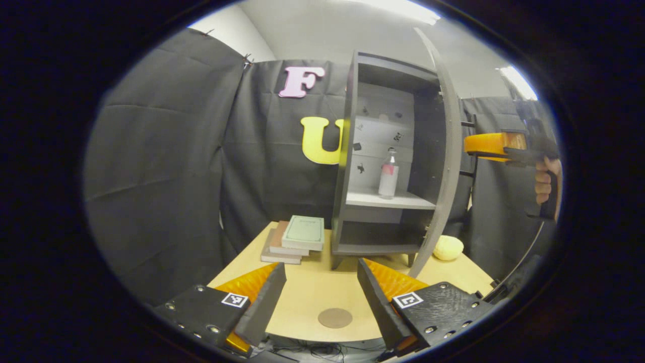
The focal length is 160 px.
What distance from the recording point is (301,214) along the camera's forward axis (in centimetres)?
101.0

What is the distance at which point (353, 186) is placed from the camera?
791 mm

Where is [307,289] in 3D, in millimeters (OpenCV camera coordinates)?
(-50, 433, 463)

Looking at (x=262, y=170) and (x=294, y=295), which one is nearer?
(x=294, y=295)

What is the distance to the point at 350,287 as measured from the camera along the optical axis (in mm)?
484

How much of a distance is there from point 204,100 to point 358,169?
0.982 metres

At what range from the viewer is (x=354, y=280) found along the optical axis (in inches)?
20.82

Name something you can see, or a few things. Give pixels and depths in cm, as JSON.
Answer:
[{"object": "cabinet", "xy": [383, 152], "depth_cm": 75.7}]

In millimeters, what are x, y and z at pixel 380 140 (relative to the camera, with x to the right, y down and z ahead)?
(299, -250, 749)

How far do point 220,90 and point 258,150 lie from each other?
551 millimetres

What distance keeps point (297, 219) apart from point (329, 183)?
0.308 m

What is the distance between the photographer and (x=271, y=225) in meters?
0.956

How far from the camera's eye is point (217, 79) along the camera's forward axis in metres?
0.640

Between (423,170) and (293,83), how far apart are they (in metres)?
1.013

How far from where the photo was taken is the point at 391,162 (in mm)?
556

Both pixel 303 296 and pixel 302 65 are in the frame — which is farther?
pixel 302 65

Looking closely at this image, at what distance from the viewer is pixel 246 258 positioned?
583 millimetres

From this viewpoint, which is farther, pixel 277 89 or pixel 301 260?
pixel 277 89
